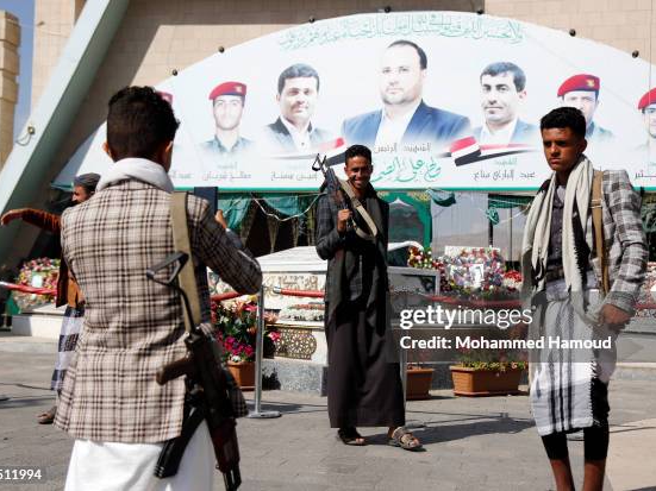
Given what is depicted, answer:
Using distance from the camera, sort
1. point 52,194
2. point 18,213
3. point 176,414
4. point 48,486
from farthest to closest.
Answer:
point 52,194 → point 18,213 → point 48,486 → point 176,414

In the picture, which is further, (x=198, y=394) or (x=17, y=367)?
(x=17, y=367)

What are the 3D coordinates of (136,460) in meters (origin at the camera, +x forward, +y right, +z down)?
(2.51, -0.52, 0.58)

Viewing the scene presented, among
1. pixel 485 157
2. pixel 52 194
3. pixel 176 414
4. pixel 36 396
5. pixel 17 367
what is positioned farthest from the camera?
pixel 52 194

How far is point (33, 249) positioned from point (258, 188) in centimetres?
563

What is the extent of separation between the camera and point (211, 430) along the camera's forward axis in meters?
2.56

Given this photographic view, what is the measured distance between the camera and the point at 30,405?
790 centimetres

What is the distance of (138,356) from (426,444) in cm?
420

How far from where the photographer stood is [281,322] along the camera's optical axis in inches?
380

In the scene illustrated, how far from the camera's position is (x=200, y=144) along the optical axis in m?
18.9

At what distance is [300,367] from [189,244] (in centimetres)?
676

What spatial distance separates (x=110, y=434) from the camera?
2.51 meters

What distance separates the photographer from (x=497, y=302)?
17.0 ft

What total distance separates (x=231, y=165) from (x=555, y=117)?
1467cm

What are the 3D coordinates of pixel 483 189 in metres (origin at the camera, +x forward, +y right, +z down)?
(17.17, 2.89, -1.04)

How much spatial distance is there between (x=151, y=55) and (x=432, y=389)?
43.2 feet

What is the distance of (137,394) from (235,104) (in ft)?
55.0

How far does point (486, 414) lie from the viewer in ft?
26.1

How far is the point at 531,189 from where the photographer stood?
17016 mm

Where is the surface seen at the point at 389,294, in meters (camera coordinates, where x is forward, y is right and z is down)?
(6.32, 0.42, 0.33)

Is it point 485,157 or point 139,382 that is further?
point 485,157

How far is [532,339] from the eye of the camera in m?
4.25

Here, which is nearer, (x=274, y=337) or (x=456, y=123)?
(x=274, y=337)
